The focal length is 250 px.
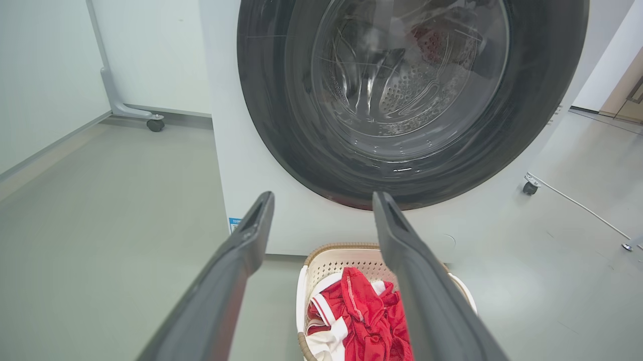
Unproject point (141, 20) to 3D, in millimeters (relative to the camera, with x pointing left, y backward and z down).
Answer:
(630, -813, -602)

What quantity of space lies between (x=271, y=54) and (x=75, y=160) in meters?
0.91

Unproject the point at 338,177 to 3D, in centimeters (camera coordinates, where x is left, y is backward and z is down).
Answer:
(-3.0, -43.4, -2.7)

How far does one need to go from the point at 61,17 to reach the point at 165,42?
0.29 m

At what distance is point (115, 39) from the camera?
0.85 m

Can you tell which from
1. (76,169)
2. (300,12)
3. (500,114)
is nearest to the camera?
(300,12)

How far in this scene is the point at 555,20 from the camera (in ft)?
0.97

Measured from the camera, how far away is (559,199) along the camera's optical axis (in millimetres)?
1156

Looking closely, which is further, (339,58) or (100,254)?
(100,254)

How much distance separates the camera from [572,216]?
1049 millimetres

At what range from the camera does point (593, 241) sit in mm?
932

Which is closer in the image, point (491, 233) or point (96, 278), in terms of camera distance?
point (96, 278)

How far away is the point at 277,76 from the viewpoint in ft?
1.12

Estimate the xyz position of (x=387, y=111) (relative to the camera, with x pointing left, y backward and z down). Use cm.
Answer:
(-11.7, -43.2, -14.5)

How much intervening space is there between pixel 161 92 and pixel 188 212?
603mm

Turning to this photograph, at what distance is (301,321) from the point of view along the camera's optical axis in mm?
384

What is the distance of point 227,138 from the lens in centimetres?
40.9

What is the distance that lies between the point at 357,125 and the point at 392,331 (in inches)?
15.04

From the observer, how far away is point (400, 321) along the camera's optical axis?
45.3 cm

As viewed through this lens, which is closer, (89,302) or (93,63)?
(89,302)

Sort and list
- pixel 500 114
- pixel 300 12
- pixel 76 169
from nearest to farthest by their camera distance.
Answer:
pixel 300 12
pixel 500 114
pixel 76 169

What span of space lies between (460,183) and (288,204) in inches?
13.03

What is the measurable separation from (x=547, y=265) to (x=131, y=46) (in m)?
1.66
